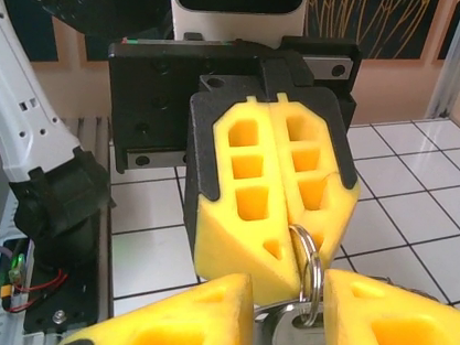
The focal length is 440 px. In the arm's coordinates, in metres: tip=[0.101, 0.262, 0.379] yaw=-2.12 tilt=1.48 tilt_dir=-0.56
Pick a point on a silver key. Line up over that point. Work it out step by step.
Silver key: at (289, 344)
Where the gripper would land: below the picture
Offset right in the picture ≈ 0.008 m
Offset up in the picture ≈ 0.019 m
Picture right, in the arm's axes = (cos(yaw), sin(yaw)) = (cos(-2.12), sin(-2.12)) = (-0.522, -0.853)
Picture up, in the arm's axes = (-sin(yaw), cos(yaw)) = (0.853, -0.522)
Move = offset right × picture right + offset up × picture up = 0.008 × (-0.522, -0.853) + 0.019 × (0.853, -0.522) = (0.012, -0.017) m
Target = tip + move = (0.101, 0.262) + (0.012, -0.017) = (0.113, 0.245) m
Length of the move = √(0.012² + (-0.017)²) = 0.021 m
Lined up to begin with (within 0.02 m)? 0.021 ≥ 0.02, so no
